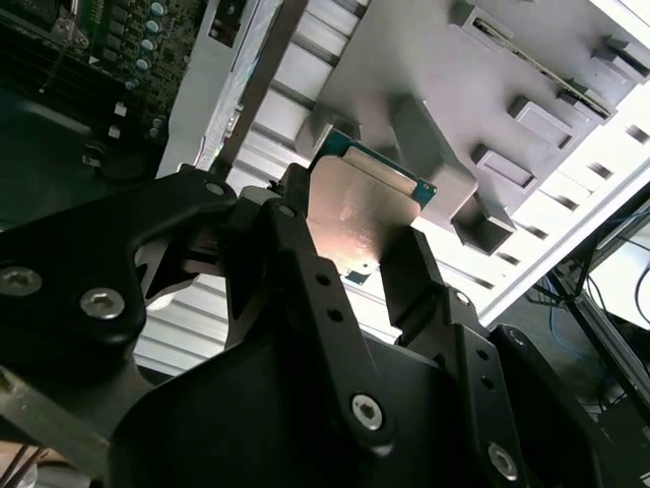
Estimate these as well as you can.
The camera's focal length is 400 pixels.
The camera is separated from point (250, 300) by 10cm.
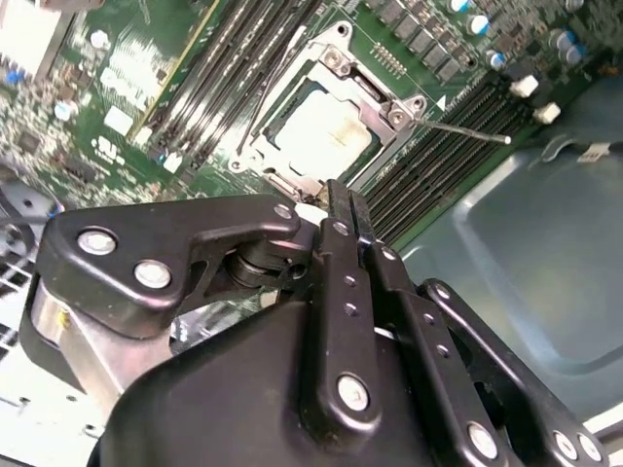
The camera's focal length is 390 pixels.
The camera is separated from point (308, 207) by 13cm.
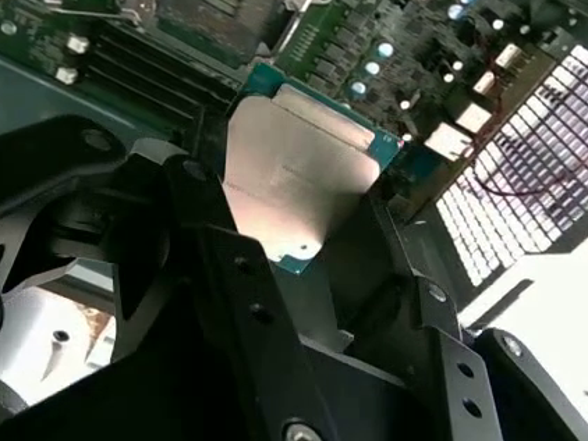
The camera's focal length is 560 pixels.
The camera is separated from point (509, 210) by 28cm.
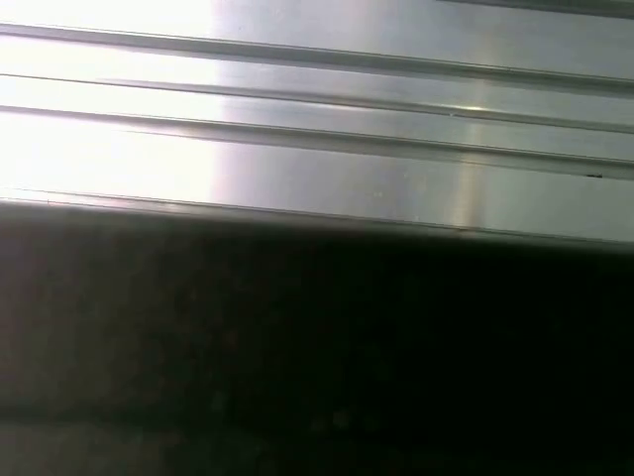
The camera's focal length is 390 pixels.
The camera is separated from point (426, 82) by 19cm.
